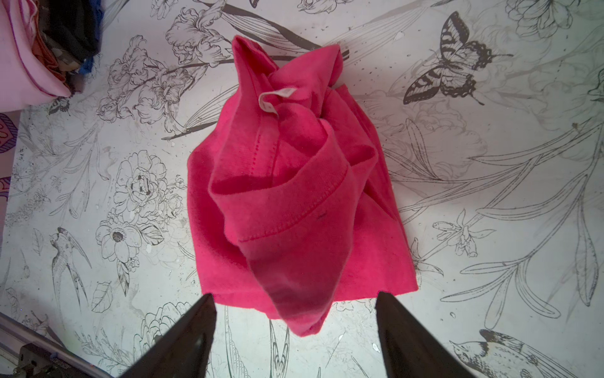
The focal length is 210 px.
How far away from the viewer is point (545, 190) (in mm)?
177

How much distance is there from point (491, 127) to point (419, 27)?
114 millimetres

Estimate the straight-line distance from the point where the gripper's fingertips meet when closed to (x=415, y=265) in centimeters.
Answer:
15.6

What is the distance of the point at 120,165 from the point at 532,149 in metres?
0.50

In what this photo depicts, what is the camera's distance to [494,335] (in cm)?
18.1

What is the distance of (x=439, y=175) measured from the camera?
20.1 cm

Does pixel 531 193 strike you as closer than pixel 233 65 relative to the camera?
Yes

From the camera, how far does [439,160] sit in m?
0.20

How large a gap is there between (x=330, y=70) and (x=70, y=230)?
0.48 m

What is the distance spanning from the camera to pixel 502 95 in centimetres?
19.0

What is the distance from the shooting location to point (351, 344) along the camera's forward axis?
21.4 cm

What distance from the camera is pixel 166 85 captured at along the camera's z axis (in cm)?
31.3

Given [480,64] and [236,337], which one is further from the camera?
[236,337]

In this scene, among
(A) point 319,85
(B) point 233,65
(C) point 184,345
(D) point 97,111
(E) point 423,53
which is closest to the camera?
(C) point 184,345

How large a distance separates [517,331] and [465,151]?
0.15 metres

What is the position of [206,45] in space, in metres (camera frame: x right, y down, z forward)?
(-0.126, -0.182, 0.296)

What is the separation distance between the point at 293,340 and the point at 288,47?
0.32 m

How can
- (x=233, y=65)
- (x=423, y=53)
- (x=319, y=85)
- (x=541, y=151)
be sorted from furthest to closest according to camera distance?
(x=233, y=65), (x=423, y=53), (x=541, y=151), (x=319, y=85)

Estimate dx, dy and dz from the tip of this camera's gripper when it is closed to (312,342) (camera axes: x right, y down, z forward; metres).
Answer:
(0.016, 0.105, 0.131)

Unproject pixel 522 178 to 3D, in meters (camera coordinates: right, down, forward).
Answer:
(0.194, -0.006, 0.182)

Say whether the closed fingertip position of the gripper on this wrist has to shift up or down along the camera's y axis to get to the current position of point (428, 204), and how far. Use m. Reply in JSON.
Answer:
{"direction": "up", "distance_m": 0.034}

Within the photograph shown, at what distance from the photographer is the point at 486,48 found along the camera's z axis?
196mm

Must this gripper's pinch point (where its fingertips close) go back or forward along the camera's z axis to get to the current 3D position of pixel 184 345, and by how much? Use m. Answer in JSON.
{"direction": "back", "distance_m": 0.024}

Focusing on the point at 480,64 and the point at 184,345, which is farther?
the point at 480,64

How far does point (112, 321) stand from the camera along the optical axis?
317 mm

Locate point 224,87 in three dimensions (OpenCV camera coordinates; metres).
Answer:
(-0.097, -0.122, 0.282)

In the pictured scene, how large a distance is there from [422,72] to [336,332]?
0.26 m
